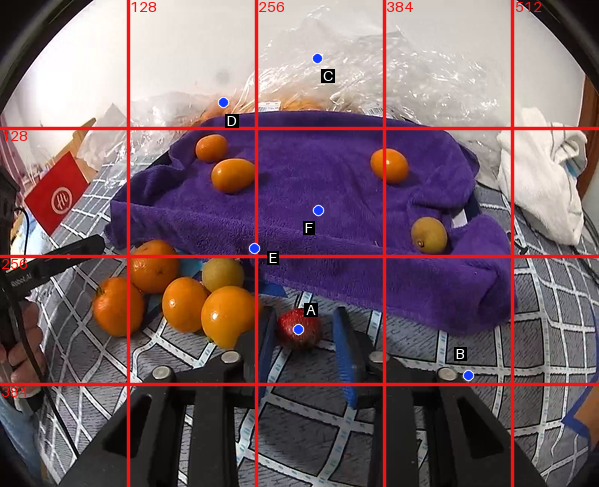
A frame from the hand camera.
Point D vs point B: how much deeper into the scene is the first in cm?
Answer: 27.5 cm
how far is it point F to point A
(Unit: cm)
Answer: 9.9 cm
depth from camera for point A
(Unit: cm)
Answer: 10.6 cm
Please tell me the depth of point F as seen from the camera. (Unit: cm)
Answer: 17.6 cm
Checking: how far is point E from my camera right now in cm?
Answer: 13.2 cm
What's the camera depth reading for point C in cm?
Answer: 28.1 cm
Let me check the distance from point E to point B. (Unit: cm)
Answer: 14.4 cm
